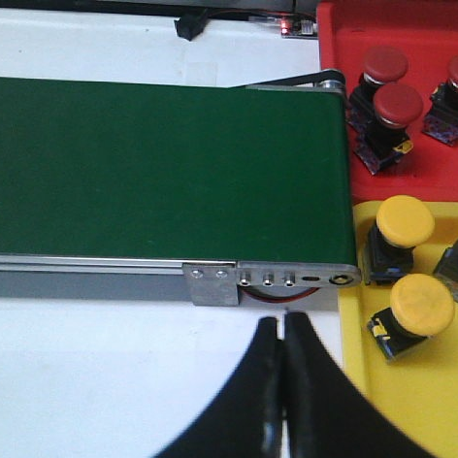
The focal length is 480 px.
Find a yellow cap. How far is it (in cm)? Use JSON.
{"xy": [406, 223], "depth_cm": 31.0}
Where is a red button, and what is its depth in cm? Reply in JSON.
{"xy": [384, 62], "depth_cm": 38.5}
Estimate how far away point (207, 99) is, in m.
0.366
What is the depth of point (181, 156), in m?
0.338
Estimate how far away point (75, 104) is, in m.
0.356
